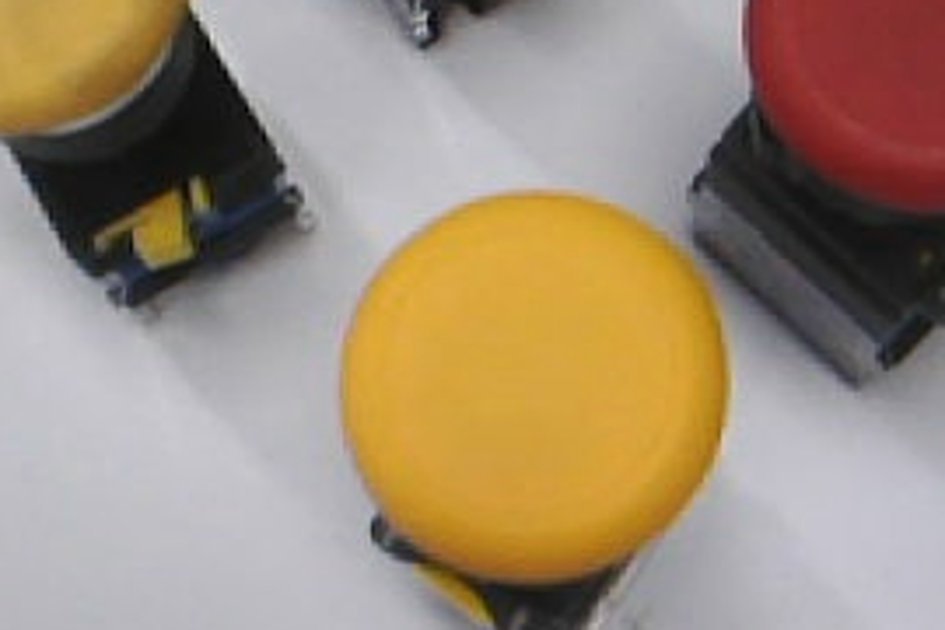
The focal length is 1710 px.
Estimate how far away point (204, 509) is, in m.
0.238
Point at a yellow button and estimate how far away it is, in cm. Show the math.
Position in the image: (537, 369)
Endpoints: (535, 194), (535, 582)
Span in the image = 582 - 194 = 388 px
Actual span ≈ 3.8 cm
Depth = focal length · actual span / span in the image = 1710 · 3.8 / 388 = 16.7 cm
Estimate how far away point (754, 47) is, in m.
0.175
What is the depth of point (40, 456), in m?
0.241
